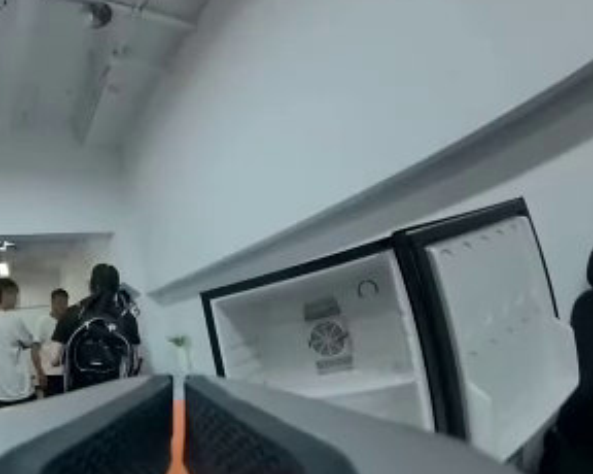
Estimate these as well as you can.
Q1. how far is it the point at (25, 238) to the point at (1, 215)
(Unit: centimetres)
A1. 31.9

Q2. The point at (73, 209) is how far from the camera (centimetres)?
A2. 243.9

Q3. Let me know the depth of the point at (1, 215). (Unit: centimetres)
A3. 187.1

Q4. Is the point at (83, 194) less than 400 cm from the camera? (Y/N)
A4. Y

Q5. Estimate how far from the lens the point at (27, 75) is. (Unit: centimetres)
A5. 169.0

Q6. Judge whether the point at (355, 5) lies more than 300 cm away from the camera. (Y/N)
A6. N

